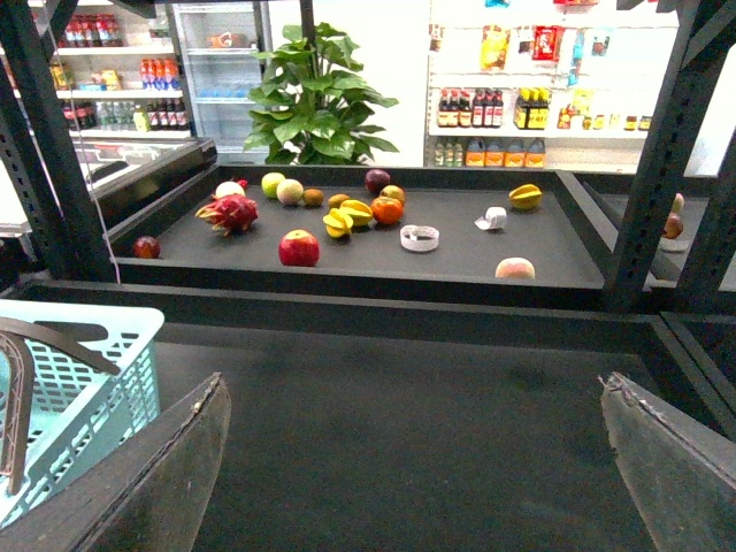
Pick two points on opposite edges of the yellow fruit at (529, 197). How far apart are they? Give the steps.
True size ≈ 8.9 cm
Opposite edges: (510, 197), (541, 197)
Size in pixels = 541 - 510 = 31 px
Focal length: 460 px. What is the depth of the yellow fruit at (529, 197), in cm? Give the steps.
Distance = focal length · true size / size in pixels = 460 · 8.9 / 31 = 132.1 cm
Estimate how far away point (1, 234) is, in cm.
89.3
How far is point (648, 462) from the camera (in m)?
0.08
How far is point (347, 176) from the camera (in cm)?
150.6
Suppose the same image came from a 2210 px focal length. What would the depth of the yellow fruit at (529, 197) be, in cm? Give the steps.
Distance = focal length · true size / size in pixels = 2210 · 8.9 / 31 = 634.5 cm
